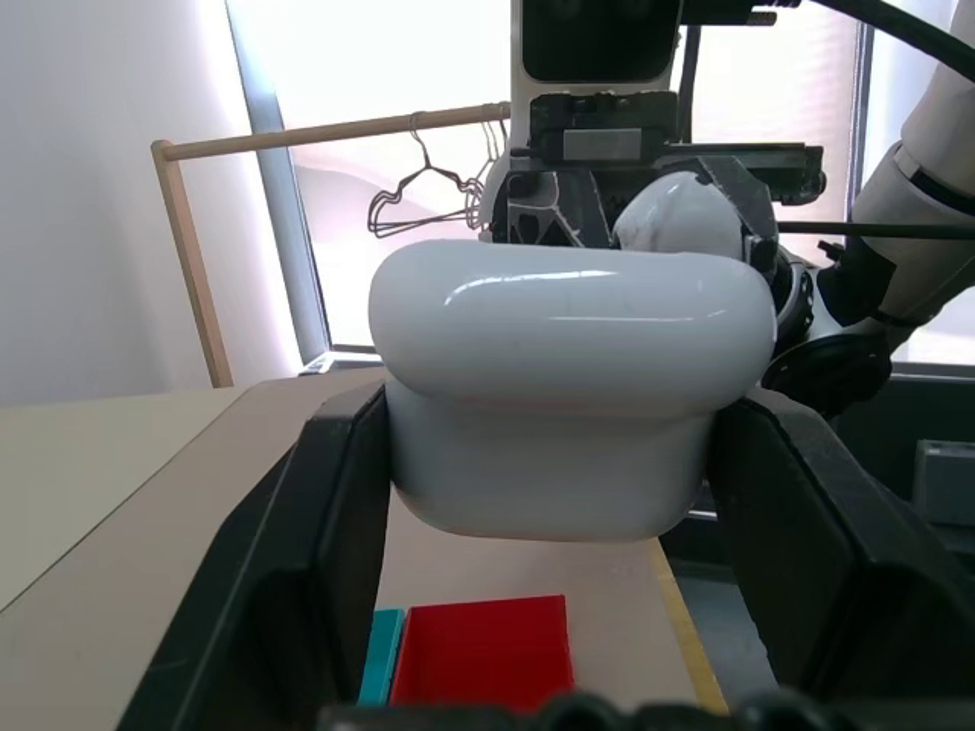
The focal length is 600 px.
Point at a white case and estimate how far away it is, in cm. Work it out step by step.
Location: (570, 404)
Edge pixels: (385, 384), (731, 403)
Span in pixels = sqrt((731 - 385)^2 + (403 - 384)^2) = 347 px
Physical span ≈ 5.0 cm
Distance = focal length * physical span / span in pixels = 600 * 5.0 / 347 = 8.6 cm
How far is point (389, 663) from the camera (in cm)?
25.0
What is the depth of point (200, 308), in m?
1.117
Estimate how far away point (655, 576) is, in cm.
31.6
